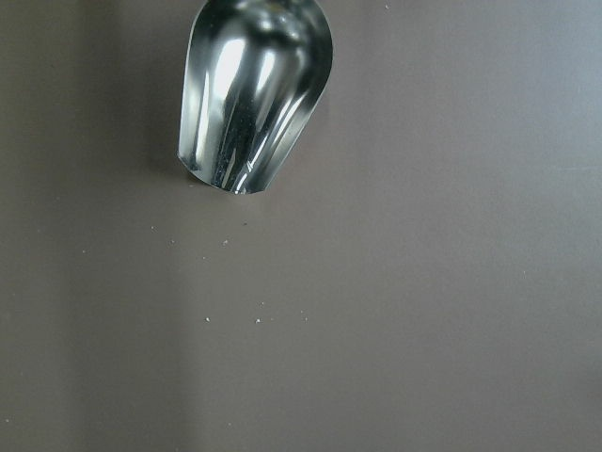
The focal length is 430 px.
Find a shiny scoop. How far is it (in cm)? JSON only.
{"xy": [260, 60], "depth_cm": 30.8}
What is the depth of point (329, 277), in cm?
34.7
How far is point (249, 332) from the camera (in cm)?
34.5
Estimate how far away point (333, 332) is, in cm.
35.0
